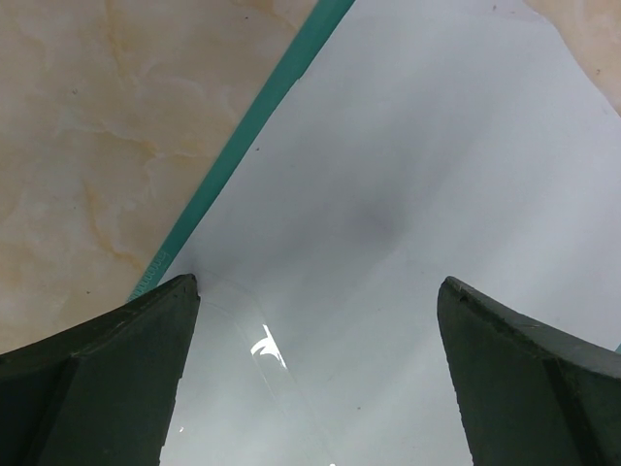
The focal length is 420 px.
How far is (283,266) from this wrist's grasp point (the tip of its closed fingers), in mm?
18

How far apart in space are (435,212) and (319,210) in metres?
0.05

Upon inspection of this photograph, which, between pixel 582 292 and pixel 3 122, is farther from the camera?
pixel 582 292

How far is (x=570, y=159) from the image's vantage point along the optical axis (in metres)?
0.19

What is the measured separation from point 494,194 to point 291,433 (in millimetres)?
138

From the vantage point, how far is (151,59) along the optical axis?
0.13m

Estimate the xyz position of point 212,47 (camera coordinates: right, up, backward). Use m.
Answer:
(-0.031, 0.059, -0.133)

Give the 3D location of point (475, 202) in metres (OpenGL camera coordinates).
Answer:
(0.071, 0.013, -0.180)

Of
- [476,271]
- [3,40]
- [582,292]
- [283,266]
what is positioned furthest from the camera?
[582,292]

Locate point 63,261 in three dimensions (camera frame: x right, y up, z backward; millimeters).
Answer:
(-82, -9, -139)

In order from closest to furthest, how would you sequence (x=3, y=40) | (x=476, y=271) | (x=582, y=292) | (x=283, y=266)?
1. (x=3, y=40)
2. (x=283, y=266)
3. (x=476, y=271)
4. (x=582, y=292)

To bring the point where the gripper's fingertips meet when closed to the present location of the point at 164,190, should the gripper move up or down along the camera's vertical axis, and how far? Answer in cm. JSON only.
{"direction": "up", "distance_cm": 3.4}

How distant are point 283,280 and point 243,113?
6.4 centimetres

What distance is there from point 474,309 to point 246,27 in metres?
0.11

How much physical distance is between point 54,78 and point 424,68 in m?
0.12

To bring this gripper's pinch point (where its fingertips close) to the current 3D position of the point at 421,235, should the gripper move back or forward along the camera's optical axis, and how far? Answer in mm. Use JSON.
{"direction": "forward", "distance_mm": 28}

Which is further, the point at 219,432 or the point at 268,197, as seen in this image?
the point at 219,432

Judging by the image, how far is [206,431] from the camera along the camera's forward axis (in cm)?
17.4

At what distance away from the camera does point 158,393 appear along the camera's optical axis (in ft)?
0.38

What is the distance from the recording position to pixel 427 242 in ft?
0.59

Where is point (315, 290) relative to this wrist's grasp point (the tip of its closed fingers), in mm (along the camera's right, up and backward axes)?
(1, -4, -20)

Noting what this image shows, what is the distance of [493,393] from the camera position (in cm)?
10.1

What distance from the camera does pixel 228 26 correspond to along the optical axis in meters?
0.13

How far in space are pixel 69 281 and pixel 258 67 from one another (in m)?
0.10

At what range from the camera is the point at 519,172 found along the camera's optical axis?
0.18 m

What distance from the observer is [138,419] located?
10.3 cm
